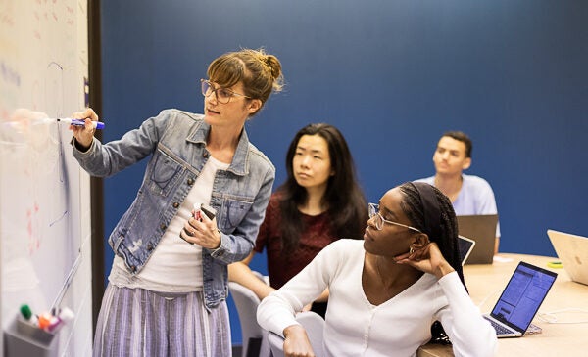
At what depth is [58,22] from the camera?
2.25 metres

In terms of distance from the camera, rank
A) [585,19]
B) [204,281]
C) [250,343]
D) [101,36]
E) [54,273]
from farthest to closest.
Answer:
1. [585,19]
2. [101,36]
3. [250,343]
4. [204,281]
5. [54,273]

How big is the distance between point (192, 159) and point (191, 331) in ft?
1.87

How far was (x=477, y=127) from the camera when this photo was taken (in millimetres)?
5504

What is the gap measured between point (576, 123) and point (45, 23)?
4.62 meters

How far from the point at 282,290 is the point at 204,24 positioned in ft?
9.38

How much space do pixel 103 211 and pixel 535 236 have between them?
3197mm

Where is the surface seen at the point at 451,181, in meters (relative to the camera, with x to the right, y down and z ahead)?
(0.99, 0.02, 4.66)

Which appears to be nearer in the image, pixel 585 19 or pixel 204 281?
pixel 204 281

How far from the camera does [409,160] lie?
213 inches

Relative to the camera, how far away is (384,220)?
7.47 ft

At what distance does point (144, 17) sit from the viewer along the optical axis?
4781 millimetres

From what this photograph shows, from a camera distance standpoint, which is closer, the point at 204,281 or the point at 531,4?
the point at 204,281

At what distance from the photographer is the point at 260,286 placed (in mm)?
3316

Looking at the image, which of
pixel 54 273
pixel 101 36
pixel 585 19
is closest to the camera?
pixel 54 273

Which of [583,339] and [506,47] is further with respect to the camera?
[506,47]

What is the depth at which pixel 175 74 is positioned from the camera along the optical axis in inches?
192

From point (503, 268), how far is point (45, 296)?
253 cm

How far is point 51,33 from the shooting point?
2.09 meters

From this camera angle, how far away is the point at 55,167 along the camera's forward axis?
213cm

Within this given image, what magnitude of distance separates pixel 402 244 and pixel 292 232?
1.28 meters

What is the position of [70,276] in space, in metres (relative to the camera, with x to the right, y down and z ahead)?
(-0.76, 0.33, 2.53)

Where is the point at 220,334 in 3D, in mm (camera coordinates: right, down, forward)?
(-252, 541, 2553)
